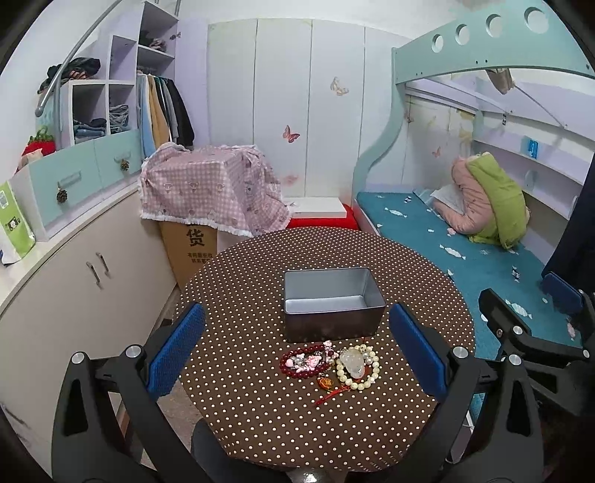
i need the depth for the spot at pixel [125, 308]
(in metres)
Maybe 0.80m.
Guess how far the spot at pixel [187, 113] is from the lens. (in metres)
Estimated at 1.33m.
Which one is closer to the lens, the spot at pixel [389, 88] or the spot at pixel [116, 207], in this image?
Looks like the spot at pixel [116, 207].
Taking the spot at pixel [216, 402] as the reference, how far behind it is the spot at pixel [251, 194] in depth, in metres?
The gap is 1.16m.
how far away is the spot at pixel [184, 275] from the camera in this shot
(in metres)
It's 1.27m away.
